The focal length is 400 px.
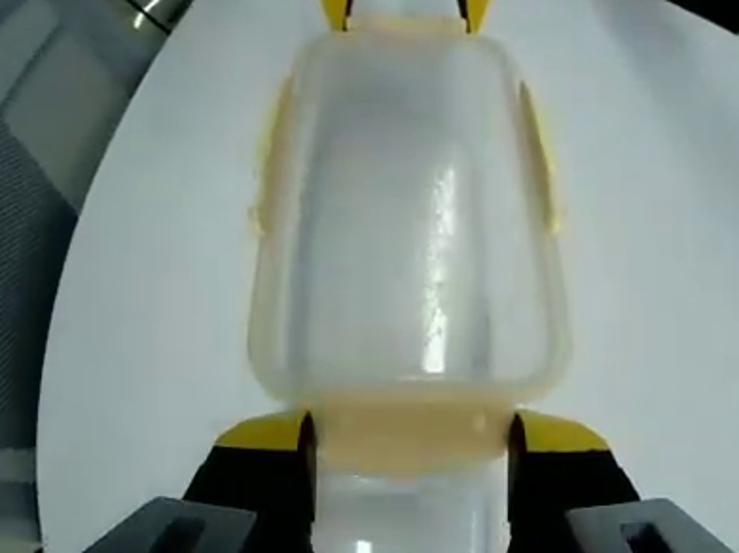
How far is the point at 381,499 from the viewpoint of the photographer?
0.633ft

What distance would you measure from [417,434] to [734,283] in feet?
1.019

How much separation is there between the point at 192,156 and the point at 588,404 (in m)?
0.312

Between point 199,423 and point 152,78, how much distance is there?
290 mm

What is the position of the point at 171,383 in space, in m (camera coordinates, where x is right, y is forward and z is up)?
(-0.117, 0.212, -0.065)

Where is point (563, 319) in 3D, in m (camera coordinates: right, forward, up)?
(0.115, 0.220, -0.027)

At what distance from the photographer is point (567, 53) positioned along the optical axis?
12.21 inches

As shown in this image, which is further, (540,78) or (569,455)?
(540,78)

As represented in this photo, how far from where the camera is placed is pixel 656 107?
0.960 ft

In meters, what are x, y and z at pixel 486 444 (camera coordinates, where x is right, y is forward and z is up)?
(0.034, 0.112, -0.052)

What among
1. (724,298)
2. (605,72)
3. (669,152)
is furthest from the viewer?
(605,72)

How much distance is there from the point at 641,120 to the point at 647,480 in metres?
0.302

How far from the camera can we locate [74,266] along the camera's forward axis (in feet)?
0.768

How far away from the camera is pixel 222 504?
0.068m

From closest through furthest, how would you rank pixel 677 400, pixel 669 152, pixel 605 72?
pixel 677 400, pixel 669 152, pixel 605 72

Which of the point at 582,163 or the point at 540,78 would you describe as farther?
the point at 540,78

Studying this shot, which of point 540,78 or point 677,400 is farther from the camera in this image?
point 540,78

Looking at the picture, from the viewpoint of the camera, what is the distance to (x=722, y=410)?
0.199 metres

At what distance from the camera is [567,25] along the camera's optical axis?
329mm

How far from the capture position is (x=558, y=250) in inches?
9.41

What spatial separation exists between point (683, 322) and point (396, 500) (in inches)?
8.94

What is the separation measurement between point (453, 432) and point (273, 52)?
0.321 meters

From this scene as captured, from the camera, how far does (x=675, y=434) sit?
0.646 feet
